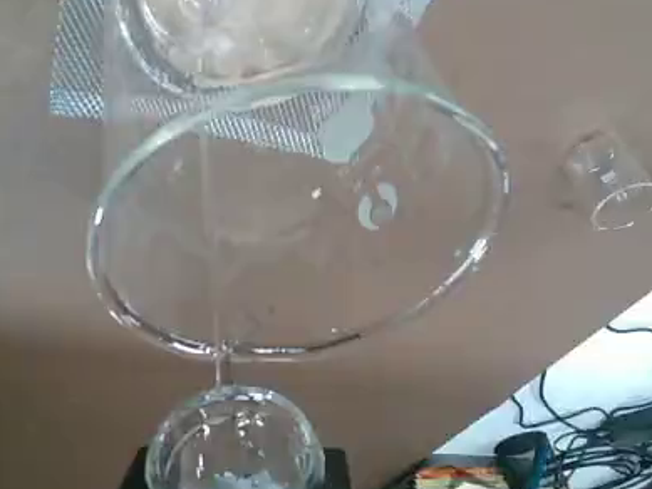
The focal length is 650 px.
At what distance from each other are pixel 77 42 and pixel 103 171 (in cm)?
22.7

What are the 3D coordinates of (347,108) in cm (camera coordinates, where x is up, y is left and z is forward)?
(4.7, -0.7, 22.6)

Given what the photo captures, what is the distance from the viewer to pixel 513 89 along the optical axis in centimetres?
45.0

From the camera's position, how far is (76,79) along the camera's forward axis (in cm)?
22.7

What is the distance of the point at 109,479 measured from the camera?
813 millimetres

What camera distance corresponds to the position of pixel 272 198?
0.703 ft

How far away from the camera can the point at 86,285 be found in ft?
1.700

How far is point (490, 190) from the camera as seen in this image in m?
0.150

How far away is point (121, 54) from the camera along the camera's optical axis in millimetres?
222

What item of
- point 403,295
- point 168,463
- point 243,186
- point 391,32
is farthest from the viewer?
point 391,32

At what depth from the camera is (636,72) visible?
1.511 feet

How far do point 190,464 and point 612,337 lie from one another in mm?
737

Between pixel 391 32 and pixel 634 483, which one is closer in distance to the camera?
pixel 391 32

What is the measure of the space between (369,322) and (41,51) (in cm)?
27.8

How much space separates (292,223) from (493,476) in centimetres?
92.0

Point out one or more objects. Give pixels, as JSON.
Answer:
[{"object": "beaker", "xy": [297, 228]}]

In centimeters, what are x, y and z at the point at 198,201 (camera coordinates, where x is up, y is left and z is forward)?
(1.2, 3.6, 18.3)

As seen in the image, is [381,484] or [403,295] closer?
[403,295]
